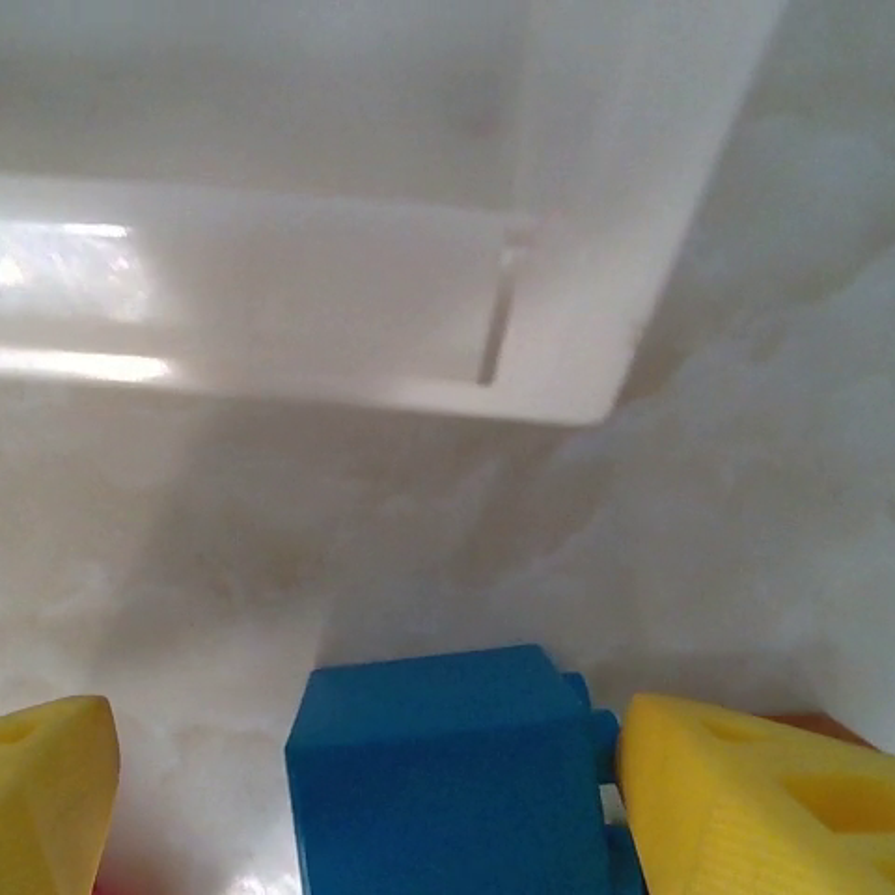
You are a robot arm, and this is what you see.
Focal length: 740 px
Question: How far from the tips of my gripper is the blue brick? No need to be exact.
Answer: Roughly 1 cm.

